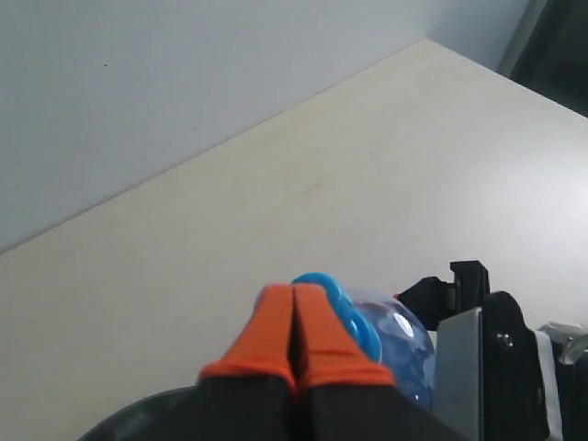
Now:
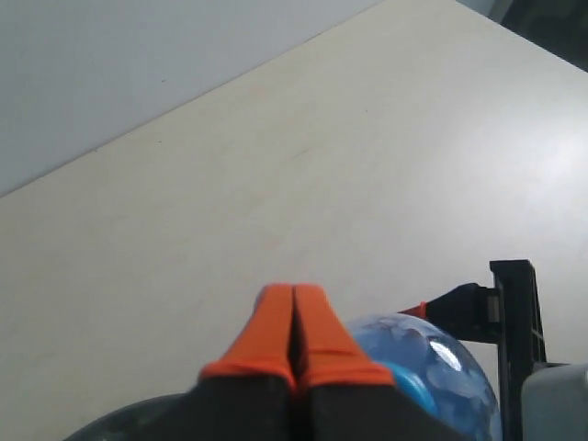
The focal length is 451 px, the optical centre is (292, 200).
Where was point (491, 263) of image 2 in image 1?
[451, 263]
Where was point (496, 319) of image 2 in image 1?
[453, 306]
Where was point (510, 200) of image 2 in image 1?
[508, 231]
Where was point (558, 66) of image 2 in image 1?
[558, 112]
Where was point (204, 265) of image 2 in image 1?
[234, 285]
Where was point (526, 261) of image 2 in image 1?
[477, 261]
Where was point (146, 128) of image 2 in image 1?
[188, 171]
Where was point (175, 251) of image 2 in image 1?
[210, 272]
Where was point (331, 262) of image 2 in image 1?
[343, 283]
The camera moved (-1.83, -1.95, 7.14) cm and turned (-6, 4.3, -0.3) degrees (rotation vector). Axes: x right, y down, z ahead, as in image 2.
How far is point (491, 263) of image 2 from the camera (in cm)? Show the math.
In image 1: (451, 263)
Lens distortion: small
Corrected for the turn = (451, 263) rotated by (6, -4.3, 0.3) degrees = (412, 215)
Parallax in x = 412 − 491 = -79 px
Pixels from centre = 412 − 292 = 120 px
Depth = (focal length × move right − pixels from centre × move ahead) ÷ parallax = (451 × (-1.83) − 120 × 7.14) ÷ (-79) = (-825.33 − 856.8) ÷ (-79) = -1682.13 ÷ (-79) = 21.3 cm
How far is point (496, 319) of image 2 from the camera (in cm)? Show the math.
In image 1: (453, 306)
Lens distortion: small
Corrected for the turn = (453, 306) rotated by (6, -4.3, 0.3) degrees = (413, 256)
Parallax in x = 413 − 496 = -83 px
Pixels from centre = 413 − 292 = 121 px
Depth = (focal length × move right − pixels from centre × move ahead) ÷ parallax = (451 × (-1.83) − 121 × 7.14) ÷ (-83) = (-825.33 − 863.94) ÷ (-83) = -1689.27 ÷ (-83) = 20.4 cm
